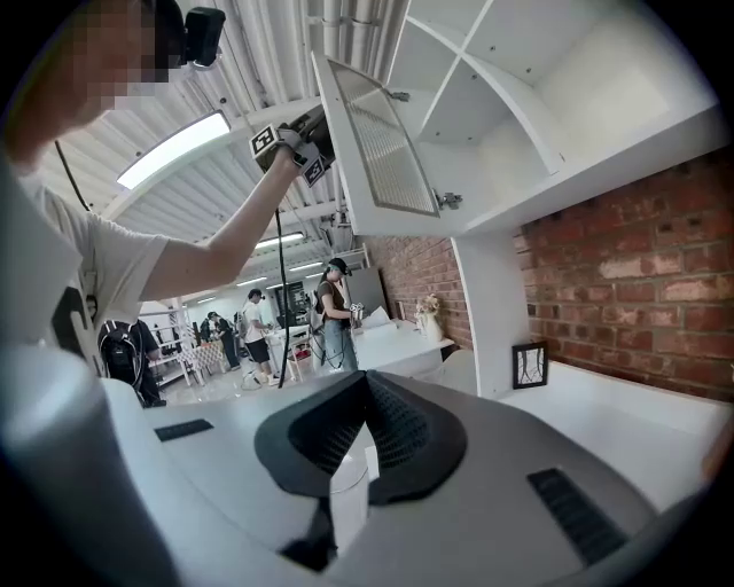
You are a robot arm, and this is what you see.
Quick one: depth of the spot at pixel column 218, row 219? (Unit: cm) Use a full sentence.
The spot at pixel column 218, row 219 has a depth from the camera of 226 centimetres.

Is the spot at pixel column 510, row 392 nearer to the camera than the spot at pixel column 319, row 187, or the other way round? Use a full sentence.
Of the spot at pixel column 319, row 187 and the spot at pixel column 510, row 392, the one in front from the camera's view is the spot at pixel column 510, row 392.

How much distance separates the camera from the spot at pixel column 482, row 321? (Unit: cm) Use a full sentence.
From where the picture was taken, the spot at pixel column 482, row 321 is about 41 centimetres away.

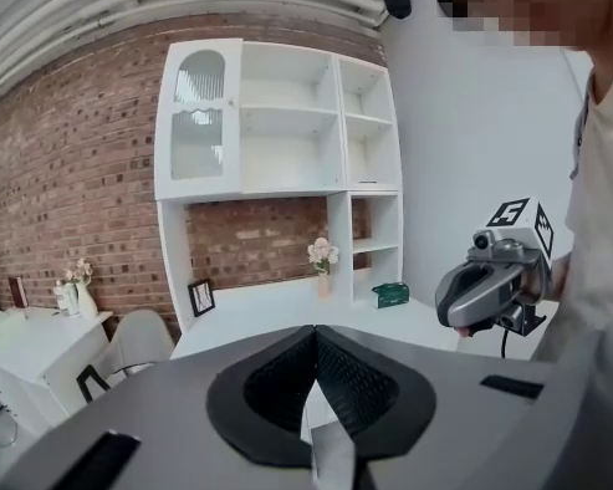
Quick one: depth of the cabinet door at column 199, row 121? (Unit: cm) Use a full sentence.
The cabinet door at column 199, row 121 has a depth from the camera of 52 centimetres.

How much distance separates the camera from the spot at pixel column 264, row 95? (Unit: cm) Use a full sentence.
From where the picture was taken, the spot at pixel column 264, row 95 is about 77 centimetres away.

